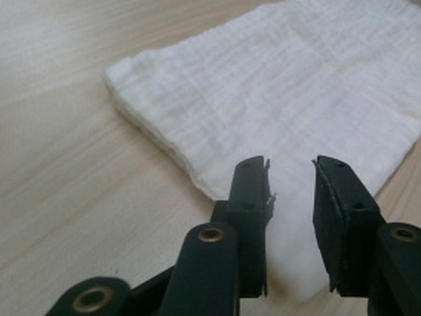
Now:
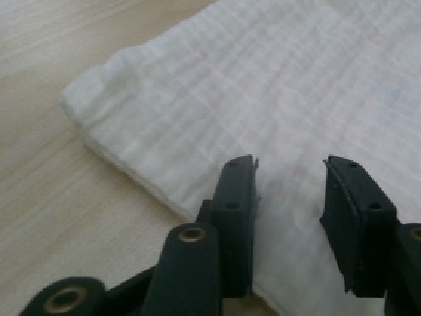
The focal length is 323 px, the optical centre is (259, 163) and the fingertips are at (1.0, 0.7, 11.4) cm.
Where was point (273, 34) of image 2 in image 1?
[253, 51]
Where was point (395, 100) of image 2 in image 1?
[336, 104]
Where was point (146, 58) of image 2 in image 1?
[161, 56]
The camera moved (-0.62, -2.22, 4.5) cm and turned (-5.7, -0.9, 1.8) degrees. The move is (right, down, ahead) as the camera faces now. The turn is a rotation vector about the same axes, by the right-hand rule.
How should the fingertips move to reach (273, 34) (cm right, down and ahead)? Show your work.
Same point in image 1: (253, 51)
Lens distortion: too large to triangulate
Depth by eye ≈ 15.7 cm
Right of the camera = (x - centre x) · depth / focal length = (273 - 259) · 15.7 / 323 = 0.7 cm
Down from the camera = (y - centre y) · depth / focal length = (34 - 163) · 15.7 / 323 = -6.3 cm
Offset = (right, down, depth) - fingertips = (0.7, -6.3, 15.7) - (1.0, 0.7, 11.4) = (-0.3, -7.0, 4.3) cm
Between the fingers? no
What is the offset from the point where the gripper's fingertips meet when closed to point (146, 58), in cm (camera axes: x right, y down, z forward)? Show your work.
Same point in image 1: (161, 56)
Lens distortion: too large to triangulate
Depth by eye ≈ 11.6 cm
Right of the camera = (x - centre x) · depth / focal length = (146 - 259) · 11.6 / 323 = -4.1 cm
Down from the camera = (y - centre y) · depth / focal length = (58 - 163) · 11.6 / 323 = -3.8 cm
Offset = (right, down, depth) - fingertips = (-4.1, -3.8, 11.6) - (1.0, 0.7, 11.4) = (-5.1, -4.5, 0.2) cm
Between the fingers? no
